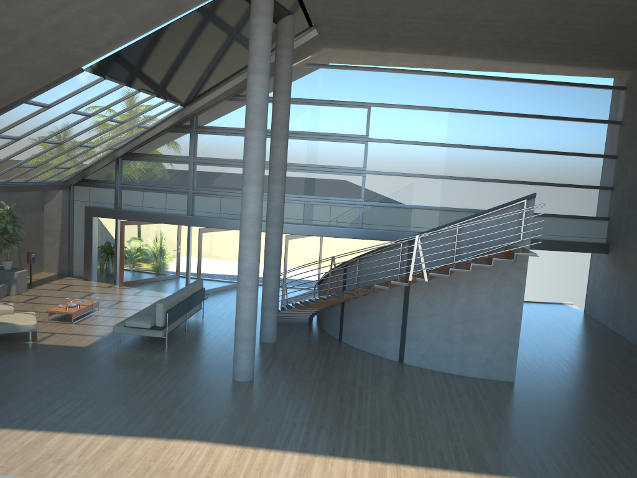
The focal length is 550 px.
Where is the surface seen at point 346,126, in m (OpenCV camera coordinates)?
(0.79, -3.13, 15.38)

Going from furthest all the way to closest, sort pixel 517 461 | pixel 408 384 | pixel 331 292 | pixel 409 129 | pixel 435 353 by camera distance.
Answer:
1. pixel 409 129
2. pixel 331 292
3. pixel 435 353
4. pixel 408 384
5. pixel 517 461

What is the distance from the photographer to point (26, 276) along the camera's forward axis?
1502 centimetres

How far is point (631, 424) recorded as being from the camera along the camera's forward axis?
902 centimetres

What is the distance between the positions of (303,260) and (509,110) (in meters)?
7.24

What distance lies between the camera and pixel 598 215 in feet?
52.8

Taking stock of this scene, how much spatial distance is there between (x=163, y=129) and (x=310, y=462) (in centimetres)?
1148

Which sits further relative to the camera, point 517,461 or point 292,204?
point 292,204

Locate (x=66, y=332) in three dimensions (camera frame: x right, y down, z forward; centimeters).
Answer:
(-540, 201, 1183)

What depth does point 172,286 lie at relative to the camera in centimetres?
1693

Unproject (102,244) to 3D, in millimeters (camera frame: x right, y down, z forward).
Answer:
(-7627, 209, 19464)

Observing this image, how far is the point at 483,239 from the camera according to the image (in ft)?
34.2

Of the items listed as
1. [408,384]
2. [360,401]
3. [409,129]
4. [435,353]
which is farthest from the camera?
[409,129]

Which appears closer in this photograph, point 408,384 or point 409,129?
point 408,384

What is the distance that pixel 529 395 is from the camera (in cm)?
1000

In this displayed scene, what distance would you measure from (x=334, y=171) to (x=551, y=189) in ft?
20.6

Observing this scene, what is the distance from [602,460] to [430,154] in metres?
9.51

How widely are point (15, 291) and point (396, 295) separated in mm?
10184

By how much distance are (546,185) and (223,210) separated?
30.5ft

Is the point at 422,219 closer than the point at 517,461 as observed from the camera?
No

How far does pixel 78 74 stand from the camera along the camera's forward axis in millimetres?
9543

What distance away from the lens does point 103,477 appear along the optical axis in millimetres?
6545

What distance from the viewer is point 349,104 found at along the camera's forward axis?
15.3m
